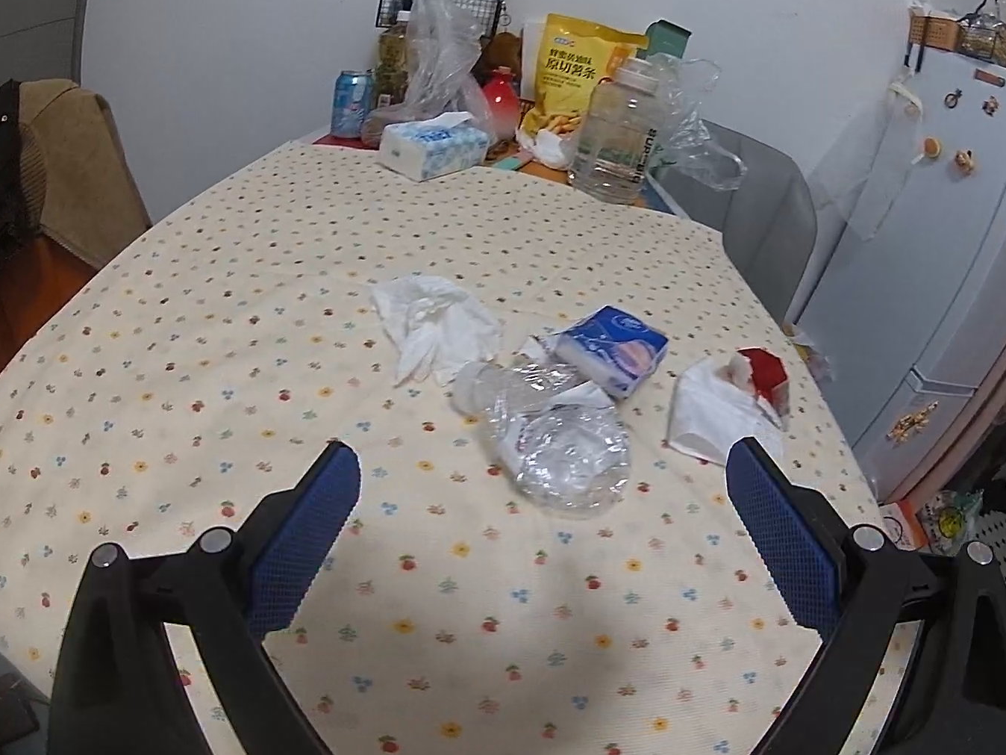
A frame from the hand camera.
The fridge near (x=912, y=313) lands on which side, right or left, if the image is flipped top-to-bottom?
right

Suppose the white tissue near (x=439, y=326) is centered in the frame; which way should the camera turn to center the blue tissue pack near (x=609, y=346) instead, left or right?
right

